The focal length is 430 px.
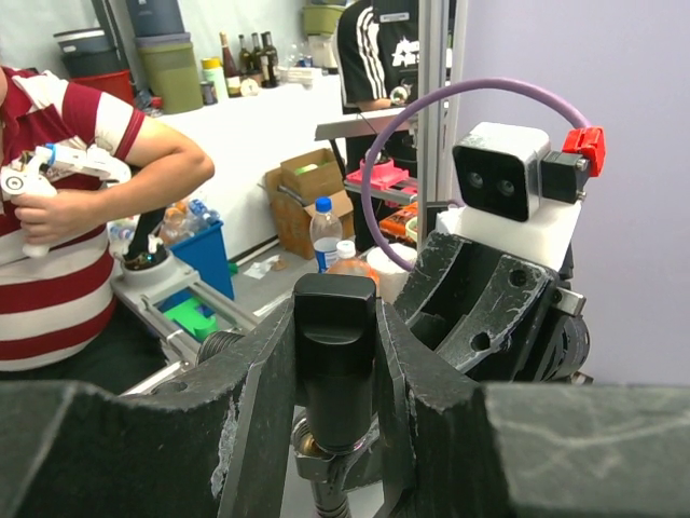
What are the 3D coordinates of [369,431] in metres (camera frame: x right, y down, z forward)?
(0.006, 0.065, 0.157)

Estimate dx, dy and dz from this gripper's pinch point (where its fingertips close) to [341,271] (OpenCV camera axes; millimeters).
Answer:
(-15, 7, 588)

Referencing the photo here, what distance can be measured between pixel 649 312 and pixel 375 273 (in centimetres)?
41.3

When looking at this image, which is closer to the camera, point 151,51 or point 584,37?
point 584,37

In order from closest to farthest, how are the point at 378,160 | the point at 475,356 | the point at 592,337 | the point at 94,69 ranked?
the point at 475,356 → the point at 592,337 → the point at 378,160 → the point at 94,69

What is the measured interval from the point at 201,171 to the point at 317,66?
7.263ft

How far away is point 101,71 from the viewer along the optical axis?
6.274ft

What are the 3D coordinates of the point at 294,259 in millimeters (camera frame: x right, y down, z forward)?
(-364, 16, 2660)

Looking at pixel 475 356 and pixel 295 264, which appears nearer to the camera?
pixel 475 356

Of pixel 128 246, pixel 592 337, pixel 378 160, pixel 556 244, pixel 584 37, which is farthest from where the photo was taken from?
pixel 378 160

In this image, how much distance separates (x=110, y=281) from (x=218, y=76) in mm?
1709

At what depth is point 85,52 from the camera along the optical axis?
1.847 m

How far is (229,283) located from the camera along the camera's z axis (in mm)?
2222

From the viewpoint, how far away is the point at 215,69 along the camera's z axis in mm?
2288

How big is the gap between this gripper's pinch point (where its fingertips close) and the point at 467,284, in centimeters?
9.1

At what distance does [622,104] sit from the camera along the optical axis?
51.8cm

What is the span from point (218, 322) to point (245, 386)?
857 millimetres

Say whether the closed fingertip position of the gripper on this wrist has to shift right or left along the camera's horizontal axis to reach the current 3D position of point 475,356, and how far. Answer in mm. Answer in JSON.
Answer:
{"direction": "right", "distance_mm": 56}

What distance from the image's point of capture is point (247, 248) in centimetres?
268.3

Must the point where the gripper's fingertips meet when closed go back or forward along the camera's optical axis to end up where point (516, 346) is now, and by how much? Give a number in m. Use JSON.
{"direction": "forward", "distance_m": 0.039}

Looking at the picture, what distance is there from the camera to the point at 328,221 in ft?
2.659

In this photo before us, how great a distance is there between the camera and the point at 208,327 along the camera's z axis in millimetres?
844

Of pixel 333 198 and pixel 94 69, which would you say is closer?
pixel 94 69

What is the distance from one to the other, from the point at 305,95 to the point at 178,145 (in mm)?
1978

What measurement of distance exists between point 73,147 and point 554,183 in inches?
34.19

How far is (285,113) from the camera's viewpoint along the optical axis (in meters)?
2.611

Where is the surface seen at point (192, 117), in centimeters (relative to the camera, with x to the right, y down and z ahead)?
(-82.9, -72.1, 217.9)
